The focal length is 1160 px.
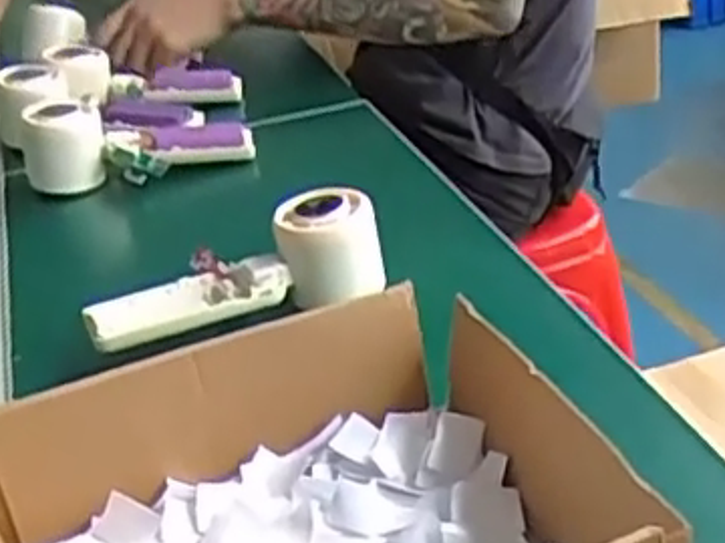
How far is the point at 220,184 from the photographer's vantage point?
2.919ft

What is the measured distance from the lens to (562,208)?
4.549 ft

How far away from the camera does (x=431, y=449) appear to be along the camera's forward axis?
1.586 feet

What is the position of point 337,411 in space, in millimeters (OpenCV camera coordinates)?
(-11, 64, 526)

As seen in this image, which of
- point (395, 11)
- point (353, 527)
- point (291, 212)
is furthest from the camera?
point (395, 11)

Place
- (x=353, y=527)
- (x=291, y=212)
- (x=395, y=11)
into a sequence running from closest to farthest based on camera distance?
1. (x=353, y=527)
2. (x=291, y=212)
3. (x=395, y=11)

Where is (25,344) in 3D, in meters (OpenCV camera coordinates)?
(-0.196, 0.044, 0.693)

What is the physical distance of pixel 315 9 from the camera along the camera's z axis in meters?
1.061

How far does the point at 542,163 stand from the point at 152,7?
477mm

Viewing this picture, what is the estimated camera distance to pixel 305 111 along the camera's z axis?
0.984 metres

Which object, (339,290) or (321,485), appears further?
(339,290)

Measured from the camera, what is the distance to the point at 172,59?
1.068m

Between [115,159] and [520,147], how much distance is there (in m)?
0.555

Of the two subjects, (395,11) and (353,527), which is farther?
(395,11)

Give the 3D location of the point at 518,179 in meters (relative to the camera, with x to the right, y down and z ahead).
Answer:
(0.179, -0.104, 1.323)

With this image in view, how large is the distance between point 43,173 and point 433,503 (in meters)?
0.516

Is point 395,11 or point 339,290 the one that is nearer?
point 339,290

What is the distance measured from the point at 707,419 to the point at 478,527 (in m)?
0.801

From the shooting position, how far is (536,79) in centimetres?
131.3

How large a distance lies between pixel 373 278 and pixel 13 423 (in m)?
0.247

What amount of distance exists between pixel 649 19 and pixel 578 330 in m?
1.202

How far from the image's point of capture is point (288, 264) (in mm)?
649

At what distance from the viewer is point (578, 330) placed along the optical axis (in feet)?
1.955
